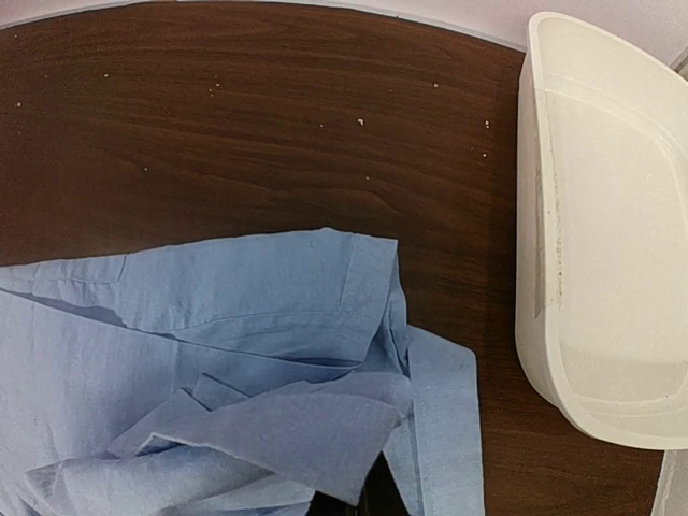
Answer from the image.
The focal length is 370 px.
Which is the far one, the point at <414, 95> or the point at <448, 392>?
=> the point at <414, 95>
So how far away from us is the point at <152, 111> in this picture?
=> 281 mm
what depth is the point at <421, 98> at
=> 297 mm
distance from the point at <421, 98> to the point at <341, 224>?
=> 142 mm
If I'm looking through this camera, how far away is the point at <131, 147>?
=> 268 mm
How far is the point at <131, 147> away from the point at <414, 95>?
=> 253 mm
